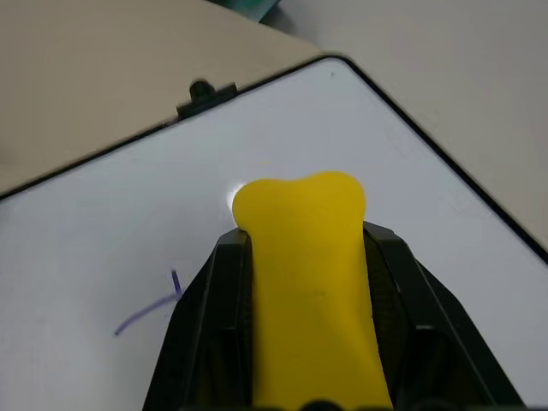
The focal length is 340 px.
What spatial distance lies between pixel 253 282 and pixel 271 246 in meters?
0.011

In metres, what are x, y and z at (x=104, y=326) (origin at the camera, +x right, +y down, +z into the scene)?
(-0.067, 0.050, 0.137)

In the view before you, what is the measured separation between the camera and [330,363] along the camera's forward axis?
0.075 m

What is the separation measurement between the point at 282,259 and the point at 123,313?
88mm

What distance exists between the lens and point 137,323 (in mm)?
138

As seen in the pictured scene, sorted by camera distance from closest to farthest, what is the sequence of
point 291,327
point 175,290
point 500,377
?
point 500,377
point 291,327
point 175,290

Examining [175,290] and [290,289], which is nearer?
[290,289]

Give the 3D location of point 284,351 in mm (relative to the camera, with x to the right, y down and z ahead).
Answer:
(4, 34, 77)

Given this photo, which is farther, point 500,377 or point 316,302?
point 316,302

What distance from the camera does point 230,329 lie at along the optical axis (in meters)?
0.061

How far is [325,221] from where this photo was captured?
0.091m

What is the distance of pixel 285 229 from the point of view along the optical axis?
91 mm

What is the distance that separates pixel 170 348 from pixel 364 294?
0.047m

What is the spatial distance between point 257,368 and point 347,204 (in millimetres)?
47

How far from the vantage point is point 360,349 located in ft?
0.251

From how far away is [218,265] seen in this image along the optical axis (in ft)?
0.255

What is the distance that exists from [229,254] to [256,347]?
0.022 m

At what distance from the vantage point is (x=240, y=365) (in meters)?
0.063

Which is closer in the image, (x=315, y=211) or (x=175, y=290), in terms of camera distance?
(x=315, y=211)

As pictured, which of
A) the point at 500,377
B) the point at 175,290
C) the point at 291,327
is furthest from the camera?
the point at 175,290

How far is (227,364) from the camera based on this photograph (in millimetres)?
63

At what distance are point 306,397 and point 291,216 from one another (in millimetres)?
44

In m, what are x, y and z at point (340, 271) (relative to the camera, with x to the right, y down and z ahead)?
(0.018, 0.017, 0.085)
